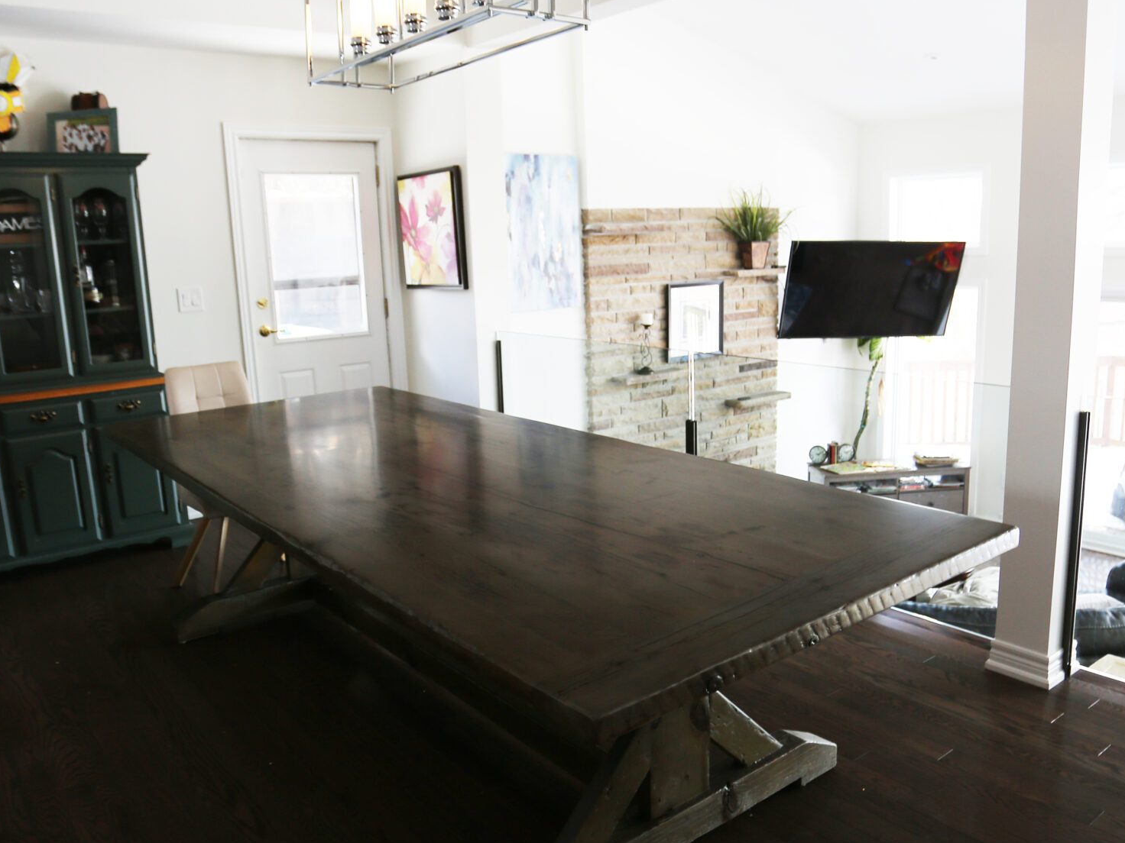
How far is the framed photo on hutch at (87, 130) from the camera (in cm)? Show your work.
Endpoints: (48, 133), (118, 129)
Actual span: about 30.6 cm
Span in pixels = sqrt((118 - 48)^2 + (133 - 129)^2) = 70 px
Focal length: about 940 px
Depth = focal length * actual span / span in pixels = 940 * 30.6 / 70 = 410.9 cm
